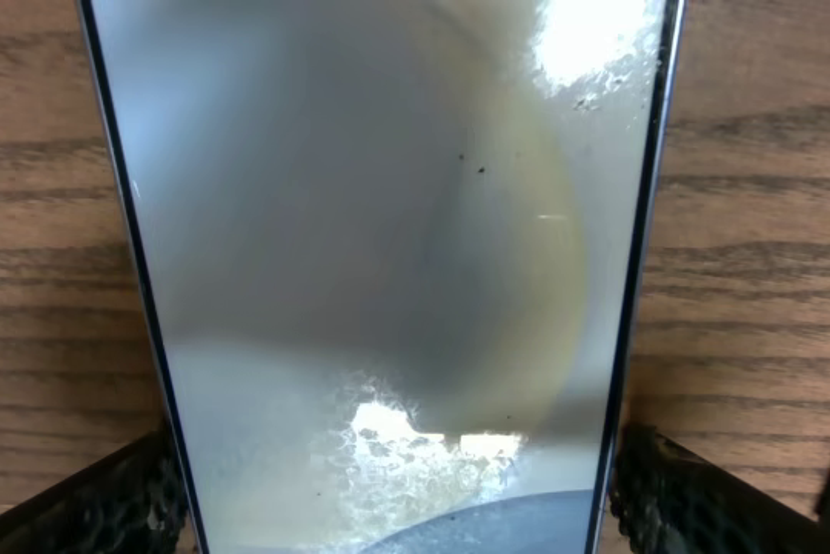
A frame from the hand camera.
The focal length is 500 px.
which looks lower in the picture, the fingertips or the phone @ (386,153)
The fingertips
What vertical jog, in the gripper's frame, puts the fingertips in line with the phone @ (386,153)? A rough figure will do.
Up: 2 inches
